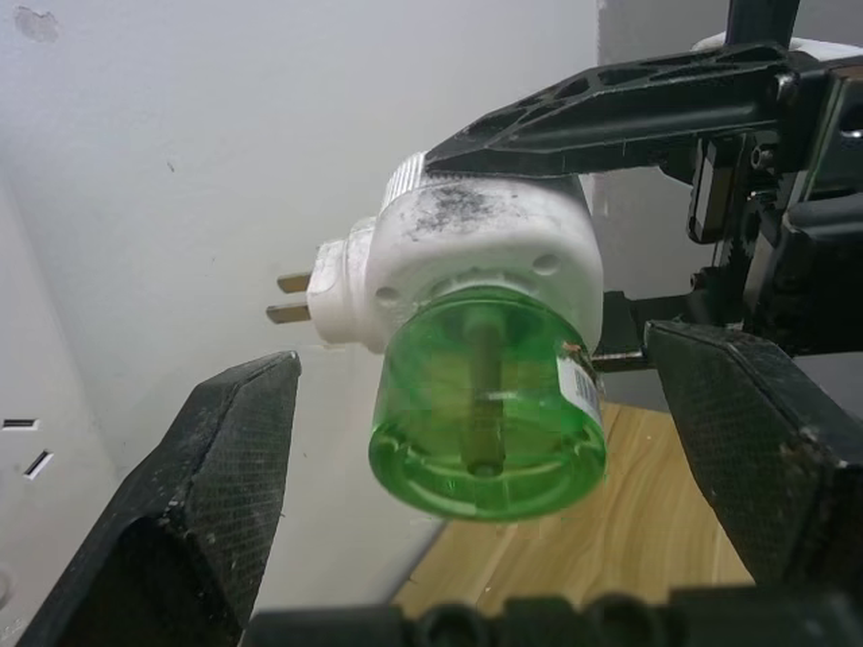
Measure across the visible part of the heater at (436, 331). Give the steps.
True size ≈ 6.5 cm
Opposite edges: (433, 175), (441, 515)
Size in the image = √((441 − 433)² + (515 − 175)²) = 340 px
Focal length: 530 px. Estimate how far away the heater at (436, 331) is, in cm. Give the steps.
Distance from the camera = focal length × true size / size in the image = 530 × 6.5 / 340 = 10.1 cm
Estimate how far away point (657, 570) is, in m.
0.368
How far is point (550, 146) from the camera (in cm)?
10.2
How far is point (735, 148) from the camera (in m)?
0.113
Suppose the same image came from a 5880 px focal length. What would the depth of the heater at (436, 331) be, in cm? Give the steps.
Distance from the camera = focal length × true size / size in the image = 5880 × 6.5 / 340 = 112.4 cm
